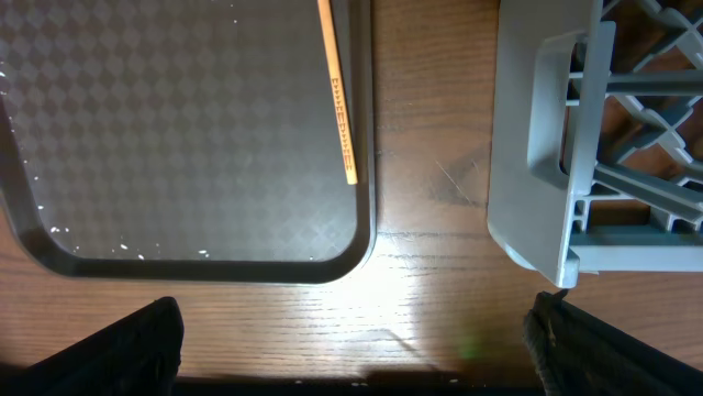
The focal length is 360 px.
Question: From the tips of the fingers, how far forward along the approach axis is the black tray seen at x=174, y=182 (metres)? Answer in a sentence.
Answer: Along the gripper's pointing direction, the black tray lies ahead of the fingertips by 0.182 m.

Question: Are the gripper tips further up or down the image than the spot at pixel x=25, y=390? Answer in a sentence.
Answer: The gripper tips are further up in the image.

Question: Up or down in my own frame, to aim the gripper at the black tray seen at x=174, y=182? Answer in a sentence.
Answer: For pointing at the black tray seen at x=174, y=182, the required vertical shift in gripper coordinates is down.

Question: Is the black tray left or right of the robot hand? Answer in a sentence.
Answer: Horizontally, the black tray is offset from the gripper to the left.

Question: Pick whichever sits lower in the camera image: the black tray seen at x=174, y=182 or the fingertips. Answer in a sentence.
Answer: In the camera image, the fingertips appear lower than the black tray seen at x=174, y=182.

